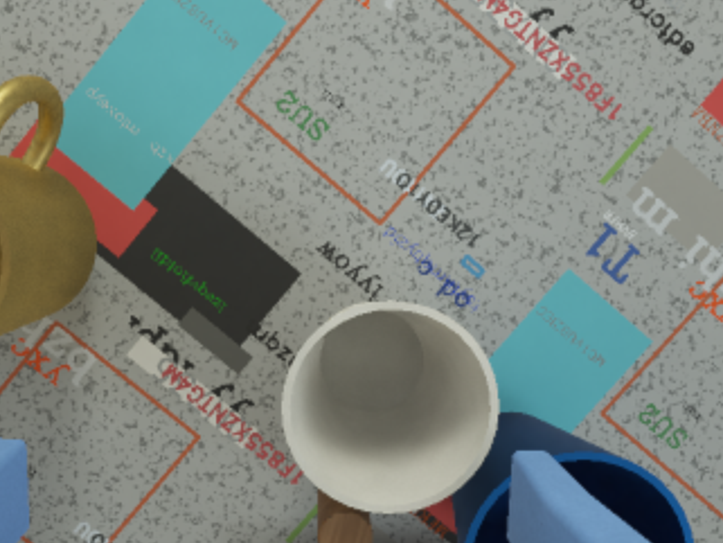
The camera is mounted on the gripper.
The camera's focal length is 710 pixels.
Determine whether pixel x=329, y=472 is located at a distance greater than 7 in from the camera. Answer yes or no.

yes

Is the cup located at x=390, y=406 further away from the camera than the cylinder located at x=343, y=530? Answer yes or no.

yes

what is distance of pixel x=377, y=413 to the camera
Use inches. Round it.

13

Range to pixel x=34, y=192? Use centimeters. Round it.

27

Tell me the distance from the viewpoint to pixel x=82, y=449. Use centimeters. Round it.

34

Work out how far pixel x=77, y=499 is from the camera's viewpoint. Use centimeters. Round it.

34

